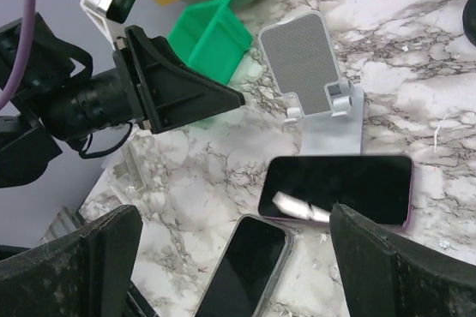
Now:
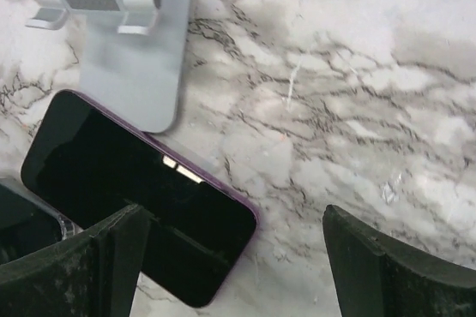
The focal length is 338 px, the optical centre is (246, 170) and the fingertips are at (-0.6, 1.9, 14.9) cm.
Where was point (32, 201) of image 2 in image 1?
[267, 223]
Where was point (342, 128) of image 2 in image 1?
out of view
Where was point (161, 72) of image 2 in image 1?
[349, 145]
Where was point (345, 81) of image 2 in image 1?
[474, 129]
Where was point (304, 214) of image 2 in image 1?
[460, 214]
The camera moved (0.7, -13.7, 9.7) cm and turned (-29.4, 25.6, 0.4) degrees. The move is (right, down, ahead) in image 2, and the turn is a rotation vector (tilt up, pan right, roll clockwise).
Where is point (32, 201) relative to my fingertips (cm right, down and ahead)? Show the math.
Match in image 1: (267, 223)
Lens distortion: small
Corrected for the turn = (267, 223) rotated by (29.4, -25.6, -0.4) degrees = (102, 38)
Disparity in y = 38 - 201 = -163 px
Pixels from centre = 38 - 170 = -132 px
Depth = (focal length * move down - pixels from centre * move ahead) / disparity = (338 * (-13.7) - (-132) * 9.7) / (-163) = (-4630.6 - (-1280.4)) / (-163) = -3350.2 / (-163) = 20.6 cm
Right of the camera ≈ -13.2 cm
Down from the camera ≈ 1.9 cm
Offset = (right, down, depth) - fingertips = (-13.2, 1.9, 20.6) - (-0.6, 1.9, 14.9) = (-12.6, 0.0, 5.7) cm
Between the fingers? no
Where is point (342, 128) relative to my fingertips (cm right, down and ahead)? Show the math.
Match in image 1: out of view, so can't triangulate
Estimated depth ≈ 18.6 cm
Right of the camera = (x - centre x) * depth / focal length = (342 - 246) * 18.6 / 338 = 5.3 cm
Down from the camera = (y - centre y) * depth / focal length = (128 - 170) * 18.6 / 338 = -2.3 cm
Offset = (right, down, depth) - fingertips = (5.3, -2.3, 18.6) - (-0.6, 1.9, 14.9) = (5.9, -4.2, 3.7) cm
Between the fingers? no
